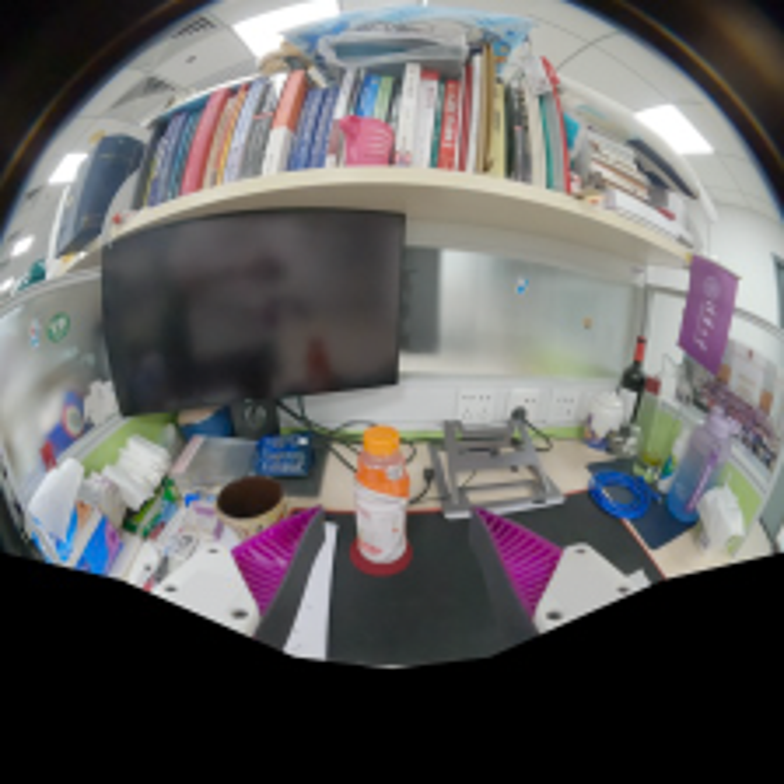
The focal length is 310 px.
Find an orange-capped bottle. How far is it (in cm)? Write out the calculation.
Pixel: (383, 484)
Endpoints: (358, 497), (407, 497)
Span in the image = 407 - 358 = 49 px
Real span: about 5.5 cm
Distance = focal length * real span / span in the image = 310 * 5.5 / 49 = 34.8 cm
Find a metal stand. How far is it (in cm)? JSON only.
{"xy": [484, 456], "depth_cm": 54.5}
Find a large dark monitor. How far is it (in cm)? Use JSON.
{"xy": [239, 306], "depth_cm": 42.9}
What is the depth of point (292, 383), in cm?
51.2
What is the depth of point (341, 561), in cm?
36.9
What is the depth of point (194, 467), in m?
0.437
